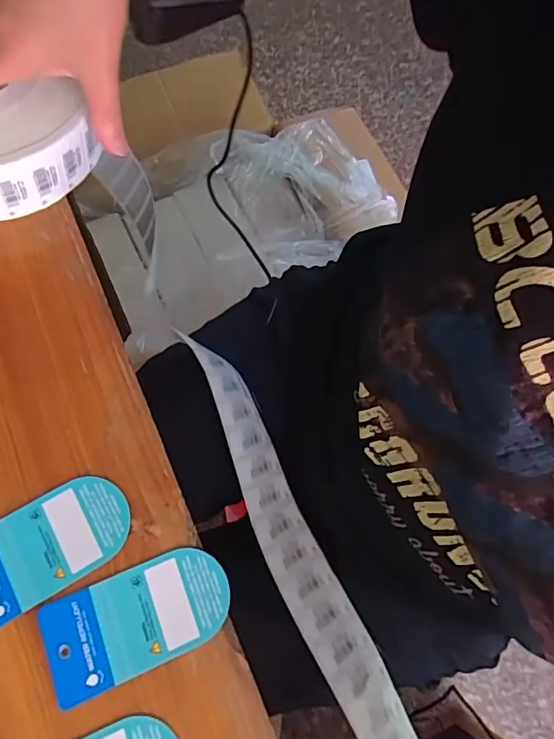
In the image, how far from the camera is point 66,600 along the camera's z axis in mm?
261

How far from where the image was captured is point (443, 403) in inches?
9.15

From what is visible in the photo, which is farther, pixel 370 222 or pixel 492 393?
pixel 370 222

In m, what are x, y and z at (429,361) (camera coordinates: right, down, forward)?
(0.067, -0.005, 0.234)

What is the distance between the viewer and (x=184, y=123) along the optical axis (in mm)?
867

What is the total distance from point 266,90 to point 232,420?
46.85 inches

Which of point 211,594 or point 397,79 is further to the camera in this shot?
point 397,79

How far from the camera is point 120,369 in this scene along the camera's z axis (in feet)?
0.98

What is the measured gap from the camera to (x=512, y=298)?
7.92 inches

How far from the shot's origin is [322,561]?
0.39 m

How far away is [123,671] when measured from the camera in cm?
25.9

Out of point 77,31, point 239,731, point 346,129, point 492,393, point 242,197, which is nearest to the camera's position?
point 492,393

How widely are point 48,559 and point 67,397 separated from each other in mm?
86

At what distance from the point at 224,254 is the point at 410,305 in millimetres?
510

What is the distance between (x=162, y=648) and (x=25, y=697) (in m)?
0.07

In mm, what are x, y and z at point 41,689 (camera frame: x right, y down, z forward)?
(-114, 153, 249)

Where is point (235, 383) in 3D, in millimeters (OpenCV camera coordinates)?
(-34, 9, 396)

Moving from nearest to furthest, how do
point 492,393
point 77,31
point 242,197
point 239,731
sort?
point 492,393 < point 77,31 < point 239,731 < point 242,197

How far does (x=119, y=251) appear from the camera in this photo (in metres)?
0.76

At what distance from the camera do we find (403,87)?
1360 mm

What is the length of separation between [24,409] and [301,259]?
0.51m

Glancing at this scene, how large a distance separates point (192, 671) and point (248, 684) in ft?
0.10

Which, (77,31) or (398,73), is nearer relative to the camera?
(77,31)
